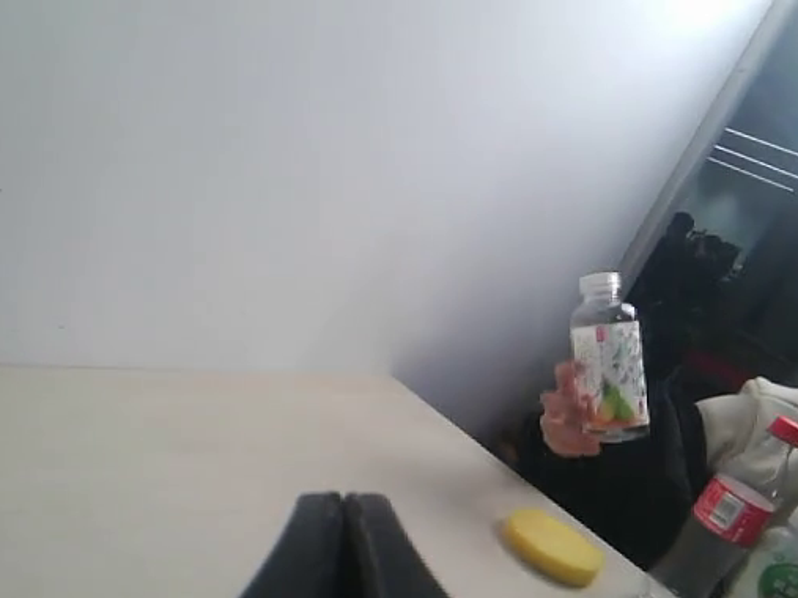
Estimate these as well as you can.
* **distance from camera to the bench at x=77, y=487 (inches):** 23.9
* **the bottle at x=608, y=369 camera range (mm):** 746
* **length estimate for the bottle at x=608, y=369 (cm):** 16.8
